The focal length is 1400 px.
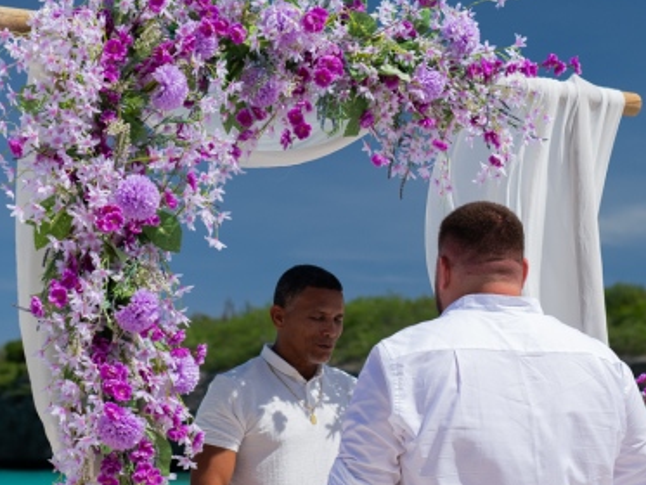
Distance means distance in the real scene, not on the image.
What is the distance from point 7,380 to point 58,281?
40642mm

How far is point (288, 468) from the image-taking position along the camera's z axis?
408 centimetres

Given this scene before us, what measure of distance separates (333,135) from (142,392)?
1.41 m

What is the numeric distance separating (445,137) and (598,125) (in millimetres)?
1106

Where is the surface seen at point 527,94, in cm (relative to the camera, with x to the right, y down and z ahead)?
(75, -55, 513)

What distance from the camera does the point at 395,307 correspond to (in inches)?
1407

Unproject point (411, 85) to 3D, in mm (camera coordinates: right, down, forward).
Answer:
(291, -516, 4590)

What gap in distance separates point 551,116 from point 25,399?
39.0 meters

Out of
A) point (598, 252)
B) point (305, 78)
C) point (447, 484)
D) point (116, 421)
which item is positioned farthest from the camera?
point (598, 252)

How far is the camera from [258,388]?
4061 millimetres

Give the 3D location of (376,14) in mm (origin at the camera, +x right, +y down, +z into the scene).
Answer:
(178, -754, 4616)

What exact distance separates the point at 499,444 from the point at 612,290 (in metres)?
31.3

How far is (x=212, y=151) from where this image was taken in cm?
407

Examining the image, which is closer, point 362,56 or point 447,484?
point 447,484

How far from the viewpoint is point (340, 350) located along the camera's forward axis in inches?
1306

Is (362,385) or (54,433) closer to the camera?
(362,385)

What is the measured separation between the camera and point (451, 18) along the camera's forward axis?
469 centimetres

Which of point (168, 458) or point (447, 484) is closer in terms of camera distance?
point (447, 484)

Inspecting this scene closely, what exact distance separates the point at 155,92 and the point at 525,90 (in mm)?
1616

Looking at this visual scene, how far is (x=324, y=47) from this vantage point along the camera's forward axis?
4452 millimetres

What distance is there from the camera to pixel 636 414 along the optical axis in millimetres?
2874

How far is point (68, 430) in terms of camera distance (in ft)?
12.6

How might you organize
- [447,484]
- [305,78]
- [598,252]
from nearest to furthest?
[447,484] → [305,78] → [598,252]
